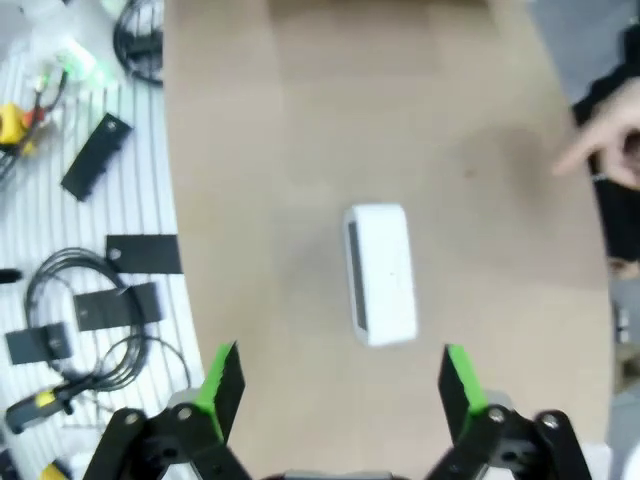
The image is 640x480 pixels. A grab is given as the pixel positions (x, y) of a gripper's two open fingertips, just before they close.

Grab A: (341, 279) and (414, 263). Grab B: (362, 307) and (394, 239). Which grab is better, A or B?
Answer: A

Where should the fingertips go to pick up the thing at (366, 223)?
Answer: [[342, 278], [413, 268]]

